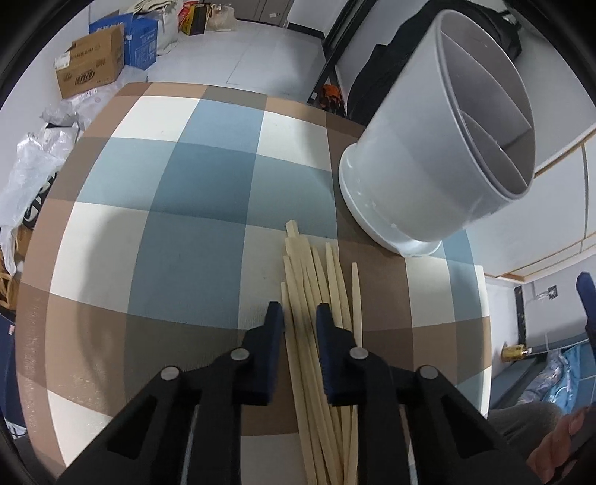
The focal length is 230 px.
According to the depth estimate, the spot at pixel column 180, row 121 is 14.6cm from the camera.
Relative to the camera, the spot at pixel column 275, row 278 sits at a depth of 13.3cm.
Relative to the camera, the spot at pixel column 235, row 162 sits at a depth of 15.1cm.
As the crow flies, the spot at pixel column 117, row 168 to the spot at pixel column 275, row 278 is 13.8cm.
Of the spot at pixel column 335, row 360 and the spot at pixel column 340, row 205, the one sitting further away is the spot at pixel column 340, row 205.
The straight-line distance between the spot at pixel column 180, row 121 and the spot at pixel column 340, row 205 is 14.8cm.
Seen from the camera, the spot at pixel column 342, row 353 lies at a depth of 8.1cm.
